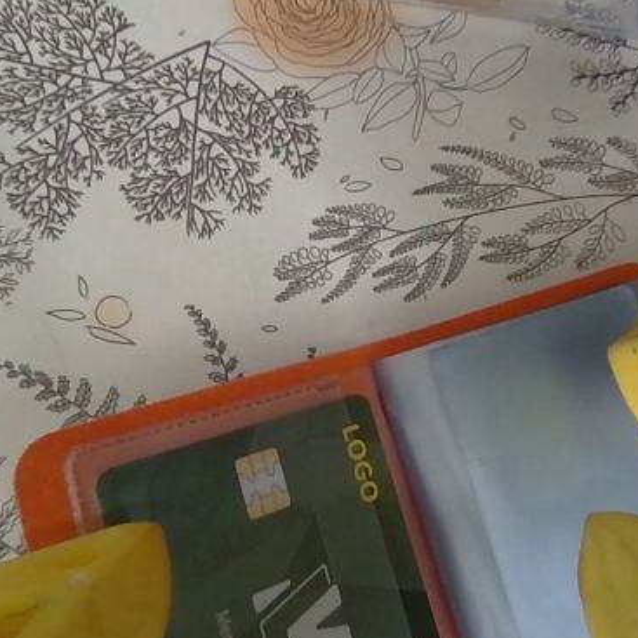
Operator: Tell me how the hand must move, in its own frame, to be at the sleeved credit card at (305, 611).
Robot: 1.2 centimeters left / 3.2 centimeters down / 1.7 centimeters forward
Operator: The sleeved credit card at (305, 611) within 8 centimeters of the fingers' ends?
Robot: yes
